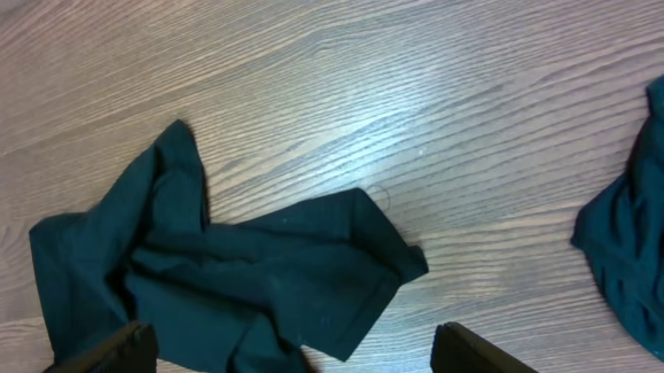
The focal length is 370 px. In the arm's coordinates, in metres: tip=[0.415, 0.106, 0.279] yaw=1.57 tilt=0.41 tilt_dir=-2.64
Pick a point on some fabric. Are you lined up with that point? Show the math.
Fabric: at (280, 281)
Where the gripper would land: (353, 218)
Offset right in the image ≈ -0.076 m
Offset up in the image ≈ -0.069 m
Image right, in the arm's axes = (cos(yaw), sin(yaw)) = (cos(1.57), sin(1.57)) = (0.001, 1.000)
Image up, in the arm's axes = (-sin(yaw), cos(yaw)) = (-1.000, 0.001)
Move = offset right × image right + offset up × image up = -0.076 × (0.001, 1.000) + (-0.069) × (-1.000, 0.001) = (0.069, -0.076) m
Goal = tip + move = (0.415, 0.106) + (0.069, -0.076) = (0.484, 0.030) m
Distance to move = √(0.069² + (-0.076)²) = 0.103 m
Lined up (within 0.02 m)? 0.103 ≥ 0.02, so no
